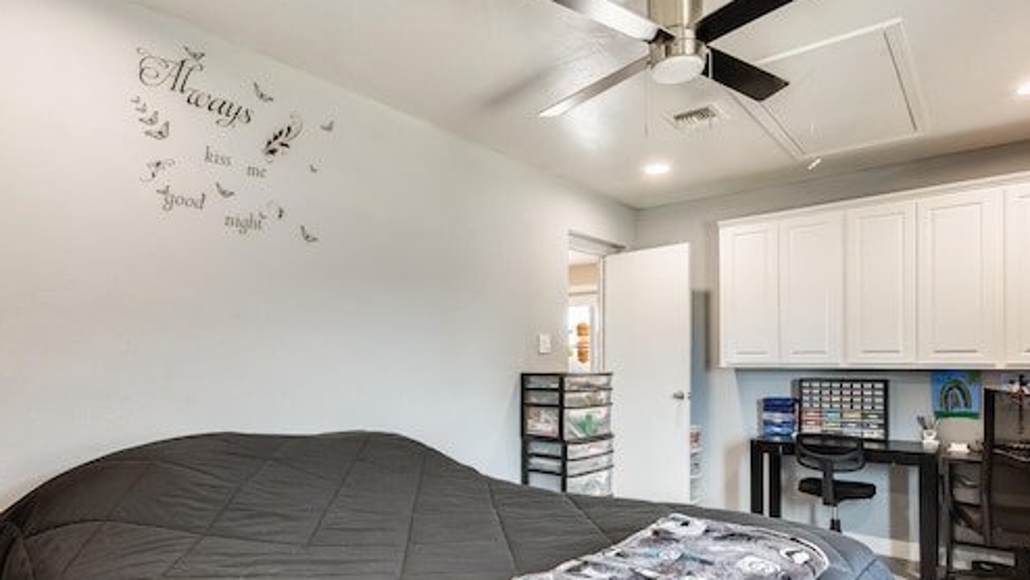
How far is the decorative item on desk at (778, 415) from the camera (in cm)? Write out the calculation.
Opposite edges: (777, 396), (777, 438)
True size: about 29.0 cm
Size in pixels = 438 - 396 = 42 px
Focal length: about 600 px
Depth = focal length * true size / size in pixels = 600 * 29.0 / 42 = 414.3 cm
